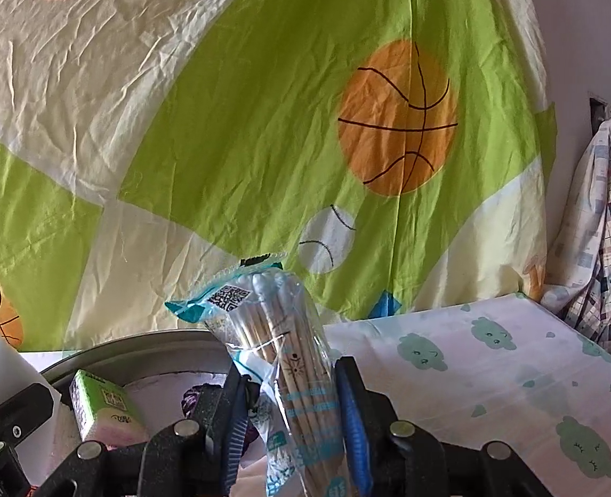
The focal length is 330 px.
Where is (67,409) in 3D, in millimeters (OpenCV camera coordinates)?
(-178, 116, 174)

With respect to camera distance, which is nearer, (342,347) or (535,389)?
(535,389)

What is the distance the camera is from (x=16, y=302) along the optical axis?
276 mm

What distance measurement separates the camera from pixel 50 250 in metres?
0.27

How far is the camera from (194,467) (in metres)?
0.06

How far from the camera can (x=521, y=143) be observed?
291mm

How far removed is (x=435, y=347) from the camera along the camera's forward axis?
300mm

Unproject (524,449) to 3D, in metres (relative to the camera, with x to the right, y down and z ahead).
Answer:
(0.161, 0.138, 0.162)

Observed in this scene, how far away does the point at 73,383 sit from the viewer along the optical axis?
193 mm

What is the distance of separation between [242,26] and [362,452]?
31.6cm

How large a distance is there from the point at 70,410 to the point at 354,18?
1.405 ft

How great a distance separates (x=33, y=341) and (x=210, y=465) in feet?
1.38

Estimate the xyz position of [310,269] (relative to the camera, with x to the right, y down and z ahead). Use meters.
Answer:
(0.005, 0.022, 0.341)

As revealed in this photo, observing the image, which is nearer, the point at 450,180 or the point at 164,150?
the point at 164,150

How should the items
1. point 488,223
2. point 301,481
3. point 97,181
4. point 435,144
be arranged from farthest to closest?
point 488,223 > point 435,144 > point 97,181 > point 301,481

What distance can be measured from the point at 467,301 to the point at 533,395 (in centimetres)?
18.3

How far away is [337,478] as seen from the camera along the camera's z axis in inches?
3.23

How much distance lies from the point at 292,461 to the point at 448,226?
0.32 metres

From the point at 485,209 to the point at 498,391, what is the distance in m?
0.20

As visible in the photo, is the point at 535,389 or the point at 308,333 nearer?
the point at 308,333

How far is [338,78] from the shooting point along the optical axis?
28.8 centimetres

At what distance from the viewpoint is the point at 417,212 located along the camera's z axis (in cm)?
33.7

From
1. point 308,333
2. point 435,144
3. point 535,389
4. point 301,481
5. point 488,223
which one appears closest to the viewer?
point 301,481
